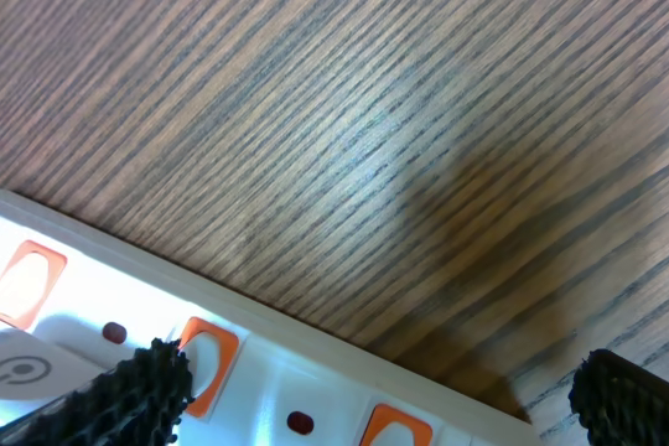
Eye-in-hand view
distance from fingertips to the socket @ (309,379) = 2.2 centimeters
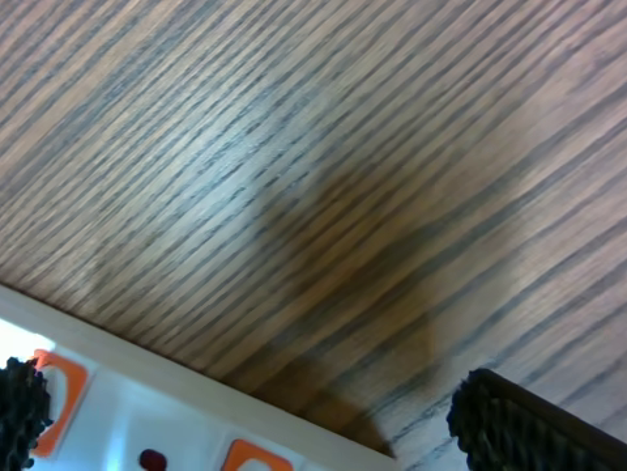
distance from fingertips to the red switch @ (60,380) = 4.9 centimeters
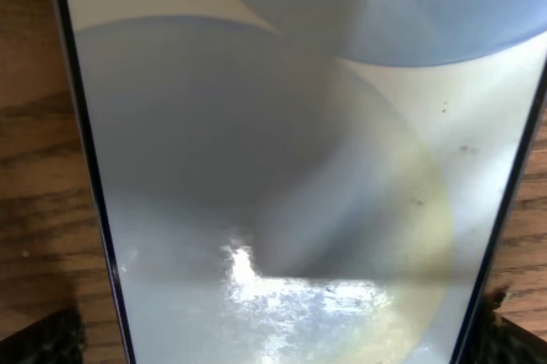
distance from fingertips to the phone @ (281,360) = 0.9 centimeters
